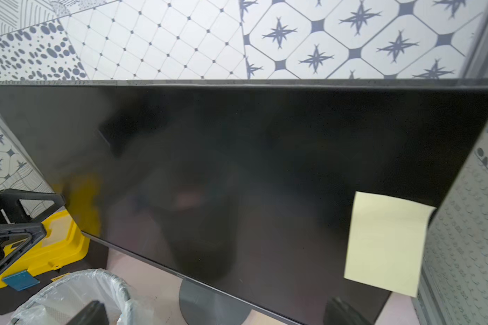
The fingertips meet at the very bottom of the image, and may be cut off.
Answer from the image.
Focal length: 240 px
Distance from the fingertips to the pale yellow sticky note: 177 mm.
